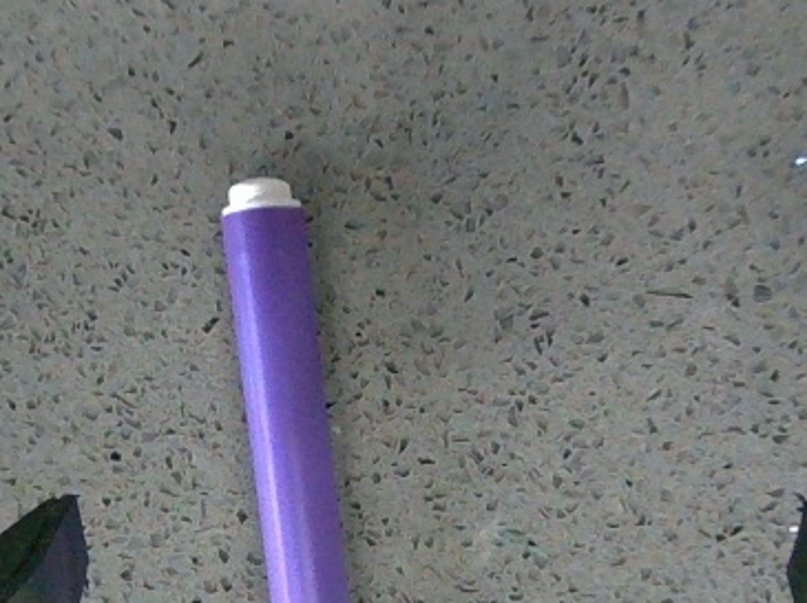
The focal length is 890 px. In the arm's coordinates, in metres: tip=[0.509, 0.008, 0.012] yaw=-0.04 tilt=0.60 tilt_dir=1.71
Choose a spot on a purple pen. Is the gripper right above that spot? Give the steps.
Purple pen: pixel (290, 502)
Spot straight below the gripper: (431, 482)
Offset right in the picture ≈ -0.025 m
Offset up in the picture ≈ -0.004 m
Picture right, in the arm's axes = (cos(yaw), sin(yaw)) = (cos(-0.04), sin(-0.04)) = (0.999, -0.040)
Picture up, in the arm's axes = (-sin(yaw), cos(yaw)) = (0.040, 0.999)
Move = offset right * picture right + offset up * picture up = -0.025 * (0.999, -0.040) + (-0.004) * (0.040, 0.999) = (-0.025, -0.003) m
Target = tip + move = (0.509, 0.008) + (-0.025, -0.003) = (0.484, 0.005) m
Distance to move = sqrt((-0.025)^2 + (-0.003)^2) = 0.025 m
Lined up (within 0.02 m)? 0.025 >= 0.02, so no
